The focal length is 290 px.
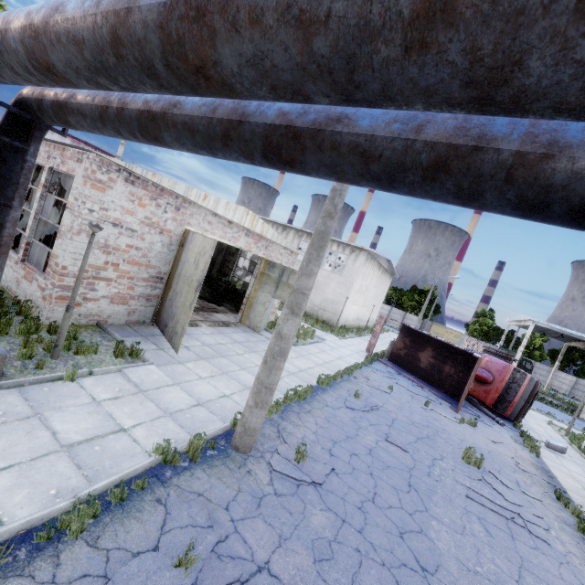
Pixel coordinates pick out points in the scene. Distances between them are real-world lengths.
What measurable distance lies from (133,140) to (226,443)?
19.0 feet

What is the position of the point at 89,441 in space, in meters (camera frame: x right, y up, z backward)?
(-3.48, -2.56, -5.01)

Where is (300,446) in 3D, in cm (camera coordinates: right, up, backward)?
(18, -351, -666)

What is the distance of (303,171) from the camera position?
252 centimetres

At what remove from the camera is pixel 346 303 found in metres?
27.7

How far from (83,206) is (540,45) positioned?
32.5ft

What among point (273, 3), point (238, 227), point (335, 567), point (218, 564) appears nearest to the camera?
point (273, 3)

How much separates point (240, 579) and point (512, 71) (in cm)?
545

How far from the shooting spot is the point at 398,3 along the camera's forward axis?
3.18 feet

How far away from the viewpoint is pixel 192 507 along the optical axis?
14.5ft

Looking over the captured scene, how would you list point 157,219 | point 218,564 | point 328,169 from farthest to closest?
1. point 157,219
2. point 218,564
3. point 328,169

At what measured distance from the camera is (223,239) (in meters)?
13.0

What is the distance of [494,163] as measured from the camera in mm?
1681

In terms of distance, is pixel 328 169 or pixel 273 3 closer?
pixel 273 3

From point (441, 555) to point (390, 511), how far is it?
102 cm

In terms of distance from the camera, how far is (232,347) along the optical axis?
12258 millimetres

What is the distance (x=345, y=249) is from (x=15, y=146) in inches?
977

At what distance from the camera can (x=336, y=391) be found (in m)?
11.8

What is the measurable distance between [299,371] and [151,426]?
7.26 metres

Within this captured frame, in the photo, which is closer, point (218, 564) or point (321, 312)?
point (218, 564)

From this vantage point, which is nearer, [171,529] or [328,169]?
[328,169]

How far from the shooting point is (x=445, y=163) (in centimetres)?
181

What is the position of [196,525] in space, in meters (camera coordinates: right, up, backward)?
(-1.38, -3.35, -4.21)
